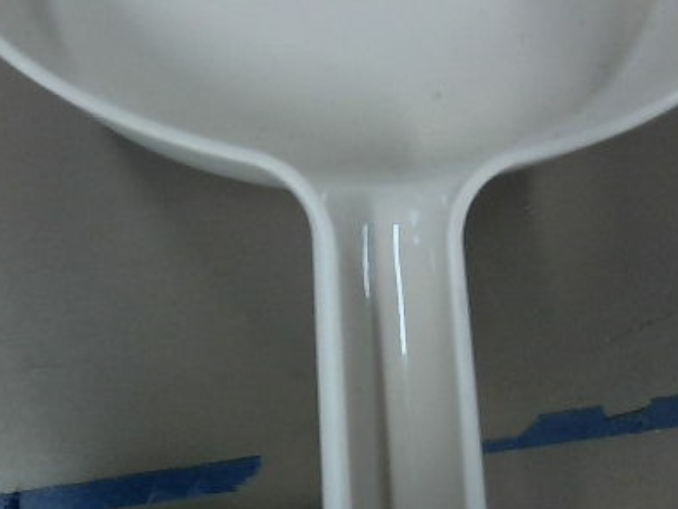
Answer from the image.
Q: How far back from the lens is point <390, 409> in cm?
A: 15.3
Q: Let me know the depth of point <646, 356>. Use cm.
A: 25.1
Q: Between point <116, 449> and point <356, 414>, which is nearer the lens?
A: point <356, 414>
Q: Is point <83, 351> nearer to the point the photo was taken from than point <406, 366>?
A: No
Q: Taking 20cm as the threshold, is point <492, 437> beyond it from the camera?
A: Yes
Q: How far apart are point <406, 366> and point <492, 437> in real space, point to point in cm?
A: 10.7
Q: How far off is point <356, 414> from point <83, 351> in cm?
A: 12.8
